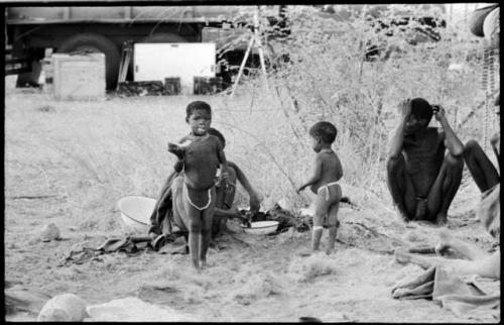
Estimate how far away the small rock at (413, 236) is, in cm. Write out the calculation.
Endpoints: (405, 236), (418, 236)
Actual span ≈ 9.8 cm
Span in the image = 418 − 405 = 13 px
Focal length ≈ 870 px
Distance = focal length × actual span / span in the image = 870 × 9.8 / 13 = 655.8 cm
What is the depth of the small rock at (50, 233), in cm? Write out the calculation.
Endpoints: (39, 233), (60, 233)
Actual span ≈ 15.3 cm
Span in the image = 60 − 39 = 21 px
Distance = focal length × actual span / span in the image = 870 × 15.3 / 21 = 633.9 cm
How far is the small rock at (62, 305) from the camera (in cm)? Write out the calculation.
Endpoints: (38, 314), (87, 314)
Actual span ≈ 22.6 cm
Span in the image = 87 − 38 = 49 px
Distance = focal length × actual span / span in the image = 870 × 22.6 / 49 = 401.3 cm
